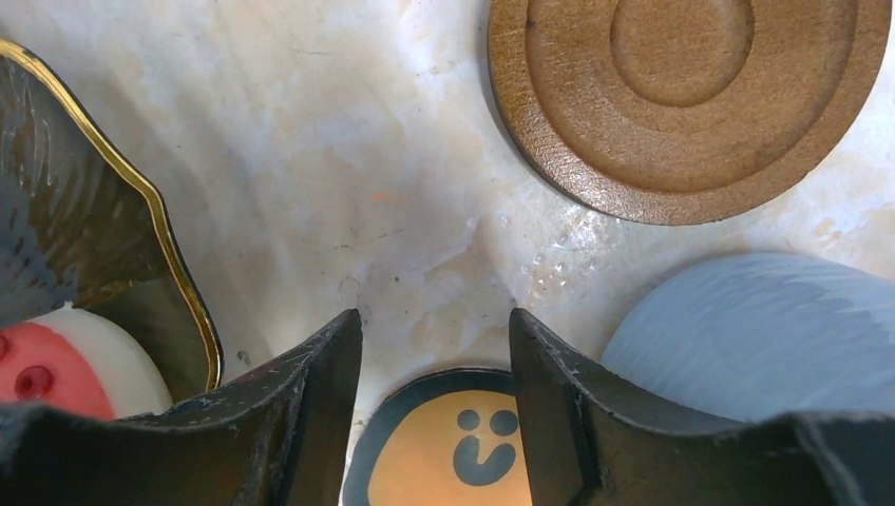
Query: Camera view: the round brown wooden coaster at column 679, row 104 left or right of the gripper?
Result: Right
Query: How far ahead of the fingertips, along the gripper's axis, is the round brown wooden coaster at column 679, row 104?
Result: 4.1 cm
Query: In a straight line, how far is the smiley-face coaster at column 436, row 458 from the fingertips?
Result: 5.1 cm
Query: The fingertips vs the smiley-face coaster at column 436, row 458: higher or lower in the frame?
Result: Higher
